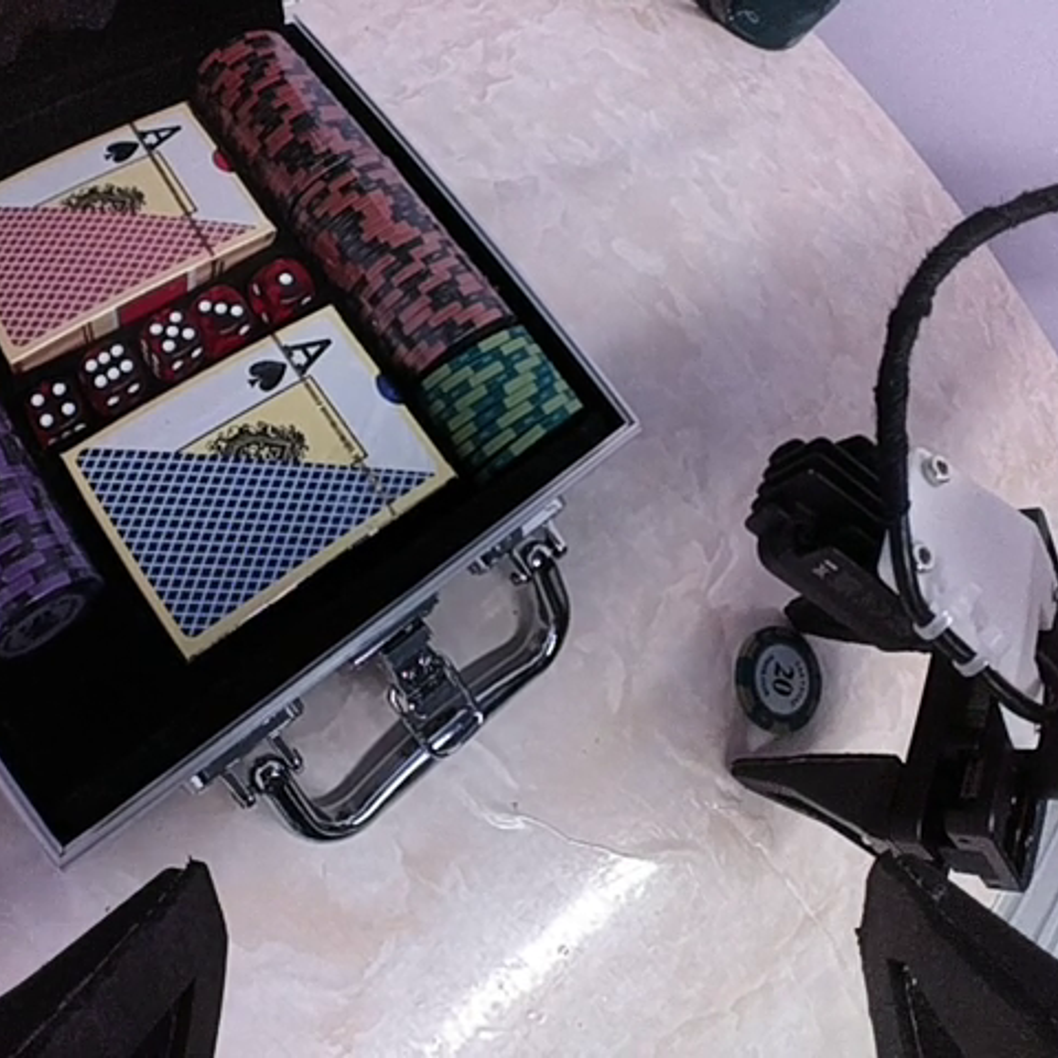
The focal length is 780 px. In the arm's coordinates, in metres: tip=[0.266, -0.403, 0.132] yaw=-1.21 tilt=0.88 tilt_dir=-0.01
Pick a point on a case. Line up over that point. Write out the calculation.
Case: pixel (93, 726)
Where the gripper would land: (358, 852)
Gap right in the image ≈ -0.070 m
Gap up in the image ≈ 0.029 m
Image right, in the arm's axes = (cos(yaw), sin(yaw)) = (cos(-1.21), sin(-1.21)) = (0.353, -0.936)
Image up, in the arm's axes = (-sin(yaw), cos(yaw)) = (0.936, 0.353)
Move = gap right × image right + gap up × image up = -0.070 × (0.353, -0.936) + 0.029 × (0.936, 0.353) = (0.002, 0.076) m
Goal = tip + move = (0.266, -0.403) + (0.002, 0.076) = (0.268, -0.327) m
Length of the move = √(0.002² + 0.076²) = 0.076 m
Lined up to begin with (within 0.02 m)? 0.076 ≥ 0.02, so no
